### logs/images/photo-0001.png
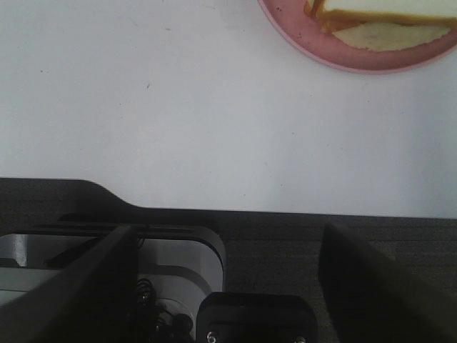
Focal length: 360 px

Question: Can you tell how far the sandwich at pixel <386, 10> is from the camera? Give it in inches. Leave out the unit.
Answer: 10.3

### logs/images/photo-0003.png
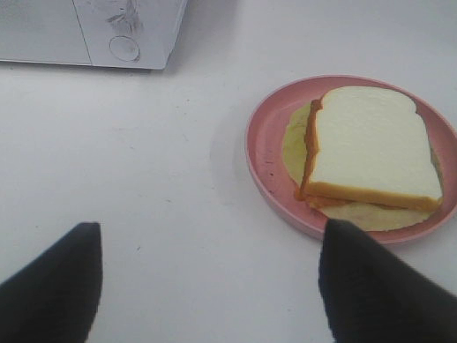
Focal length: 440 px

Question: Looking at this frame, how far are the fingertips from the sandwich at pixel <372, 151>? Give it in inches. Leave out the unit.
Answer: 12.2

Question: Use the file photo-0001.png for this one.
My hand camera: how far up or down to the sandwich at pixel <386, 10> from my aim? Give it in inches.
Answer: up 3.1

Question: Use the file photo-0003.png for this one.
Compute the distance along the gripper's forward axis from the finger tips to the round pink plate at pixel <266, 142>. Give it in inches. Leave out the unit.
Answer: 12.8

